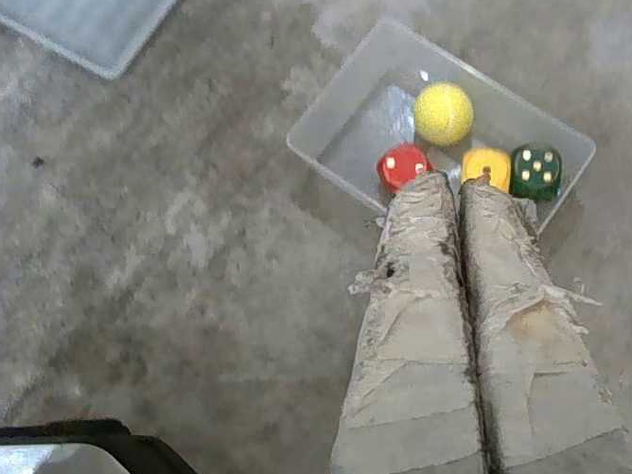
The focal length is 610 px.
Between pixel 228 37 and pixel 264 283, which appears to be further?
pixel 228 37

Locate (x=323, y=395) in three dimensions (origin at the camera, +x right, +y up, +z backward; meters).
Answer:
(0.009, -0.164, -0.637)

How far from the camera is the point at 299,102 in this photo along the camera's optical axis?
2.385 feet

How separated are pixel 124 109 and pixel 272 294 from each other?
296 mm

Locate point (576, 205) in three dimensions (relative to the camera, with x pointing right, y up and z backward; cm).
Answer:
(28.4, 3.4, -63.1)

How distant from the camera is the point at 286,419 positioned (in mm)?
639

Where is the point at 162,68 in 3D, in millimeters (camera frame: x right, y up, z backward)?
(-184, 205, -772)

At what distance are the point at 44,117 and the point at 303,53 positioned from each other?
0.322m

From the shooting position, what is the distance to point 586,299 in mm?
605

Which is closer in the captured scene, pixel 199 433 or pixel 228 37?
pixel 199 433

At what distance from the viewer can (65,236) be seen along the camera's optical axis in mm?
738

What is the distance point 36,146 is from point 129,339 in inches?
10.55

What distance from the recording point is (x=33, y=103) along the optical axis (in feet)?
2.600

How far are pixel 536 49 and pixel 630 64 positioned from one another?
0.110 meters

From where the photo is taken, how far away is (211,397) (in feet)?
2.166

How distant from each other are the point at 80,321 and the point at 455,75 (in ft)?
1.611

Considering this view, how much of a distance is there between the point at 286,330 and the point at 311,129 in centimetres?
23.3

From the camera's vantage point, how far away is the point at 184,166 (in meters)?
0.732

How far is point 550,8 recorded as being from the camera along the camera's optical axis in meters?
0.696

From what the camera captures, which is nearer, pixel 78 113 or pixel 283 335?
pixel 283 335

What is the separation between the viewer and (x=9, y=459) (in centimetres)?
41.6
